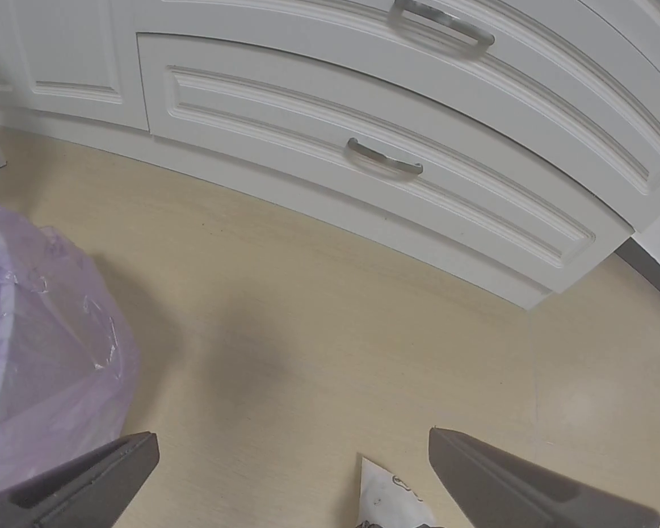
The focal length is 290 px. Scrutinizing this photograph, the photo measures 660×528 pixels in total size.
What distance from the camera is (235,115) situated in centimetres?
40.6

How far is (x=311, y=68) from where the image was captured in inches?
13.16

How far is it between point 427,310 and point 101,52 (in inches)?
27.37

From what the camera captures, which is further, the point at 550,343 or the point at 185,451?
the point at 550,343

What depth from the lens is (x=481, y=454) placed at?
69 mm

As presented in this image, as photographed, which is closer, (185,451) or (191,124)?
(185,451)

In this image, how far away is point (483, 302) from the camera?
53.0 cm

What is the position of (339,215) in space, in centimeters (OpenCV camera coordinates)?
(1.7, -8.4, 51.3)

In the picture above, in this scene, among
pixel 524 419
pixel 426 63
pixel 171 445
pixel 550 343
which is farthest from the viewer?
pixel 550 343

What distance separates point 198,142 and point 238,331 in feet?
1.058

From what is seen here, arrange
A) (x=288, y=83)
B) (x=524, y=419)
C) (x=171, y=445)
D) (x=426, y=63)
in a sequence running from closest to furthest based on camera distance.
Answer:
(x=171, y=445), (x=426, y=63), (x=288, y=83), (x=524, y=419)

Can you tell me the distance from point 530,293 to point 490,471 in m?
0.569

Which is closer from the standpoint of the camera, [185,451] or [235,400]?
[185,451]

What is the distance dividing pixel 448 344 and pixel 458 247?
0.162 meters

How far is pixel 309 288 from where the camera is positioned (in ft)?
1.454

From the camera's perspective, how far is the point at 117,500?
0.051 m

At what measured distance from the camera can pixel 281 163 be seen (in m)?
0.450

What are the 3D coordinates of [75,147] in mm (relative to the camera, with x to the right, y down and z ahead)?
(-571, -285, 501)

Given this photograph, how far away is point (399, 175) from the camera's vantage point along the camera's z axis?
420 mm

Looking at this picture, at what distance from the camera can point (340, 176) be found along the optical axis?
44.4 cm

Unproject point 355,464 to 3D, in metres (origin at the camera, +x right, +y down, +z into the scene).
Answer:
(0.037, 0.236, 0.307)

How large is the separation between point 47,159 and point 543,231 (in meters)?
0.968

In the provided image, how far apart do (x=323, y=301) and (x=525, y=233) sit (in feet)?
1.089
